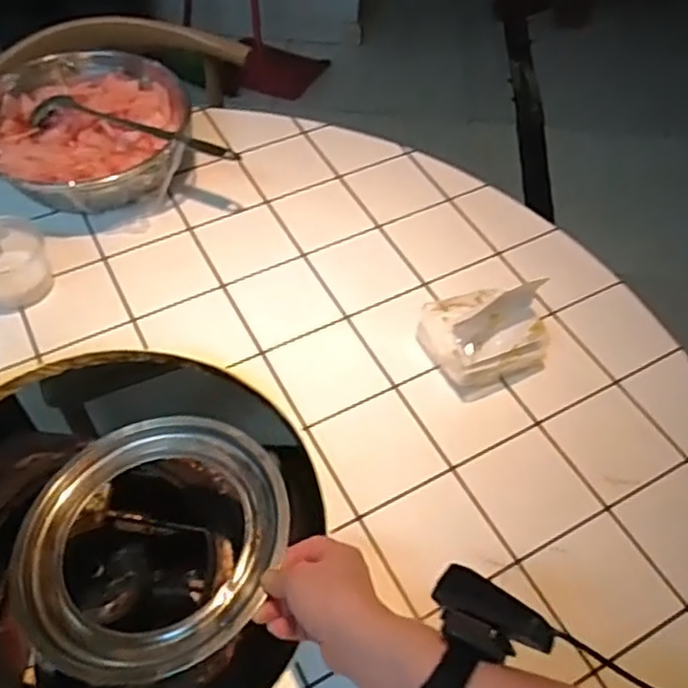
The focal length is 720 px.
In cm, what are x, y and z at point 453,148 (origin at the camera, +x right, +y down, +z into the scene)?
(33.9, -60.5, 221.4)

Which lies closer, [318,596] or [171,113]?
[318,596]

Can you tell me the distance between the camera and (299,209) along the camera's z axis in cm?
85.7

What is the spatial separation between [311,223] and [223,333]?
18.8 cm

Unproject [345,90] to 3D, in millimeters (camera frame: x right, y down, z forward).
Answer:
(5, -828, 2335)

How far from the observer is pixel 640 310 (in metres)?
0.77

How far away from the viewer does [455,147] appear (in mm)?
2214

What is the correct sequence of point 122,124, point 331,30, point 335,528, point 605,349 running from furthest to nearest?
point 331,30
point 122,124
point 605,349
point 335,528

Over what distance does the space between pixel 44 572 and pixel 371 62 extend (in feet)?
7.01

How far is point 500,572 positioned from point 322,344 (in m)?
0.28

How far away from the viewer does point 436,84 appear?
7.710 ft

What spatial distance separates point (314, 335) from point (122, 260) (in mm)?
239

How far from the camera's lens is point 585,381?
0.73 metres

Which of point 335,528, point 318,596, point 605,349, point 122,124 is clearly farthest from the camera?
point 122,124

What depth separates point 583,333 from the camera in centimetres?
75.2

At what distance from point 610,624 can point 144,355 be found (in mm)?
495

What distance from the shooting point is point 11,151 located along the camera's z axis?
801 millimetres

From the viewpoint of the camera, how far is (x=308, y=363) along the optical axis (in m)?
0.72

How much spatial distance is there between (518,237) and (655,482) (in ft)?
1.05

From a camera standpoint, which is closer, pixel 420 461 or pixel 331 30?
pixel 420 461

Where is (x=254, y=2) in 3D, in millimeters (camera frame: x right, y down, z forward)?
(-251, -961, 2013)

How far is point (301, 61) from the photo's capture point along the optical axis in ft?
7.10

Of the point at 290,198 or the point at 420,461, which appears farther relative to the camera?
the point at 290,198
